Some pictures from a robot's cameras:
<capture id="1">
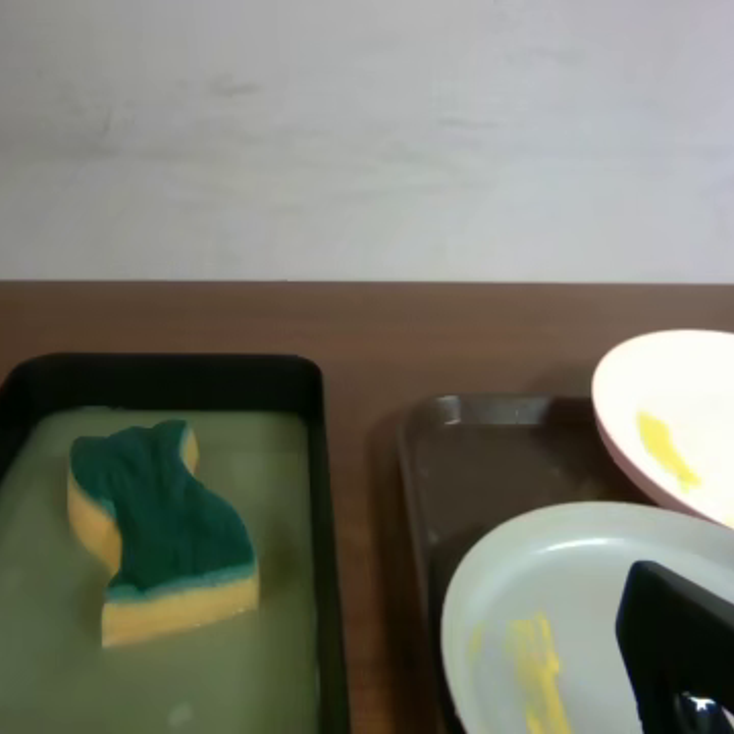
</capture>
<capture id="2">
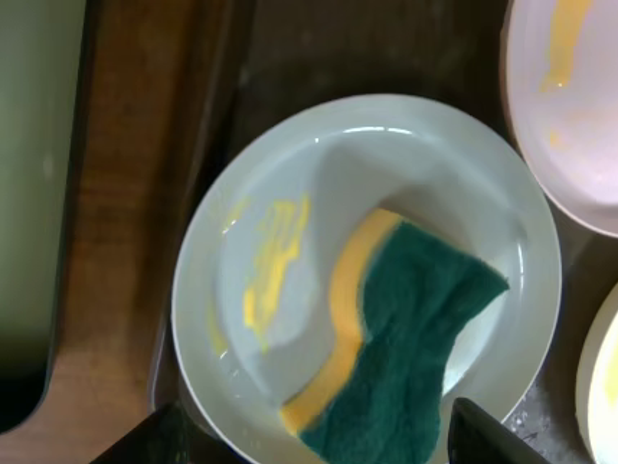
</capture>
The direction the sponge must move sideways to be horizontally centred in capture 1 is right.
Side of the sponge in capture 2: right.
